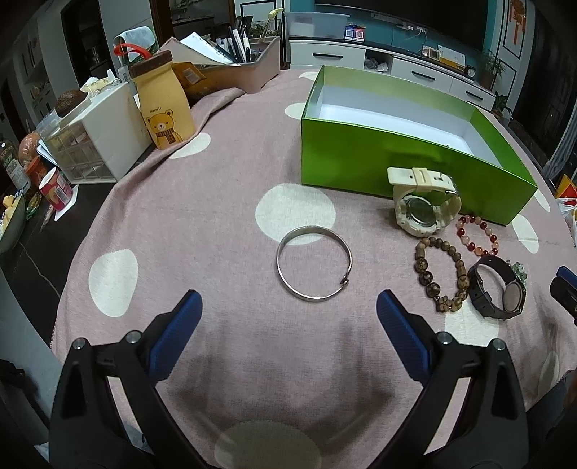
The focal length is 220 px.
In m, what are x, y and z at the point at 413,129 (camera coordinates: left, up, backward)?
(-0.198, 0.158, -0.286)

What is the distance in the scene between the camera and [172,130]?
25.5 cm

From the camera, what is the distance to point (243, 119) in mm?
305

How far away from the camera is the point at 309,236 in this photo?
0.602 feet

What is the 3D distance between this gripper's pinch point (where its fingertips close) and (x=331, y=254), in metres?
0.056

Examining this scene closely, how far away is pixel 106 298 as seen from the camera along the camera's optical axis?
0.145 metres

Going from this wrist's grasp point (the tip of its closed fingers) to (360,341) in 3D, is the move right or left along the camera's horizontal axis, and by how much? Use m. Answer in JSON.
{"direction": "right", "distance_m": 0.049}

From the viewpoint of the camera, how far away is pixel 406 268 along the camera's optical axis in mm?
162

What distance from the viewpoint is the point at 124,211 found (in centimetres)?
20.3

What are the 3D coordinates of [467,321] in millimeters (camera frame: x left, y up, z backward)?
(-150, -78, -128)

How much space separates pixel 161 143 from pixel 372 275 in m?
0.312

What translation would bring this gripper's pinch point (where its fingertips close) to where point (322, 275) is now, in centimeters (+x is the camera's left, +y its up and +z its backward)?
(-2.6, 0.0, -3.3)

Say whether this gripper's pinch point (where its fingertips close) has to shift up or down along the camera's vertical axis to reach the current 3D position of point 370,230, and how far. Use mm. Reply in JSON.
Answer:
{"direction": "up", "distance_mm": 33}

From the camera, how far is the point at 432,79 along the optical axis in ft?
4.176

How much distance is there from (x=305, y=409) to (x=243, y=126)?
332mm

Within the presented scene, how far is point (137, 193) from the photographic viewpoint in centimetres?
22.2

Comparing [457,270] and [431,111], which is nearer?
[457,270]

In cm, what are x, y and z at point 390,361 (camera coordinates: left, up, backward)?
(-7.0, -9.2, -12.2)

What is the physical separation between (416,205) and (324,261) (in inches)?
4.02

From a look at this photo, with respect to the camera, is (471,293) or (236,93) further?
(236,93)

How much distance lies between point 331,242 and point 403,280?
2.65 inches

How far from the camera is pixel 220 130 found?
290mm

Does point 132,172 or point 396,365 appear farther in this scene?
point 132,172

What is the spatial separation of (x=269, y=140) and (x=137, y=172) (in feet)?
0.566

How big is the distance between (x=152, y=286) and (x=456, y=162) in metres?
0.282

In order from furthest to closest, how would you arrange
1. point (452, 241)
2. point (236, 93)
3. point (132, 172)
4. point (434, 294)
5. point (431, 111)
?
point (236, 93) → point (431, 111) → point (132, 172) → point (452, 241) → point (434, 294)

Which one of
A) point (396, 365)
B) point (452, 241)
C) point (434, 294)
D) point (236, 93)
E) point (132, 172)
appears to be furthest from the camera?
point (236, 93)
